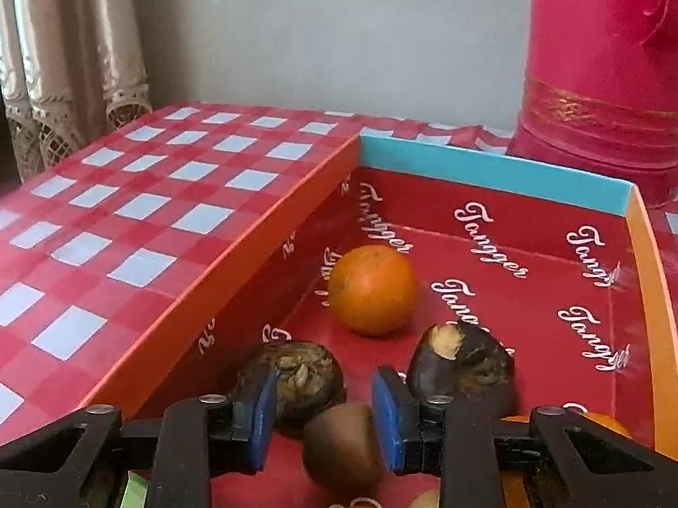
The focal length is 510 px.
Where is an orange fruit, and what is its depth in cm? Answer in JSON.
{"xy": [373, 283], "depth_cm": 21.9}
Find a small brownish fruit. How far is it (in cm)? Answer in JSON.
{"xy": [343, 459], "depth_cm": 15.2}
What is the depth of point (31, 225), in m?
0.34
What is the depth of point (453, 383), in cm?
17.6
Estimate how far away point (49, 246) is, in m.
0.31
